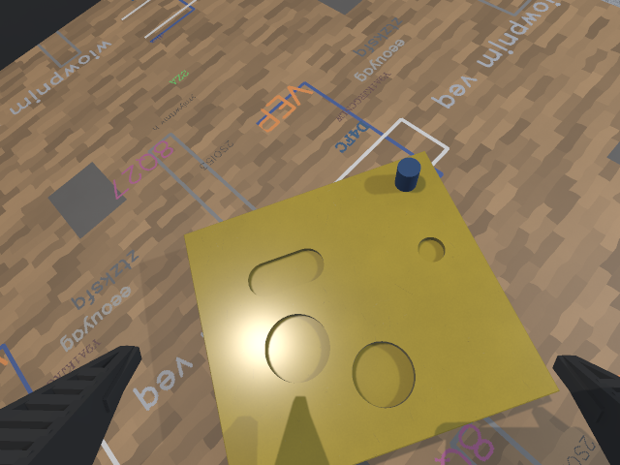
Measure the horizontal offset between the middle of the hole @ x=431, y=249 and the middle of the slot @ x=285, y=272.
Around 3 inches.
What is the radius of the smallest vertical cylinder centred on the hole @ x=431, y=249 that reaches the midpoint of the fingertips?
Around 3 inches.
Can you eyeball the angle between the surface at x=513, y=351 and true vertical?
Around 90 degrees.
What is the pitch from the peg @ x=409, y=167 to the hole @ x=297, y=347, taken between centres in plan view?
Around 5 inches.
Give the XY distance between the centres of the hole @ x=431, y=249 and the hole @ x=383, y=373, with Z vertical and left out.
Around 3 inches.
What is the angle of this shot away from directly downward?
Around 24 degrees.
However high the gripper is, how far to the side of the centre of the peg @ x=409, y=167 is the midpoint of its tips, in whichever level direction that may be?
Around 5 inches.
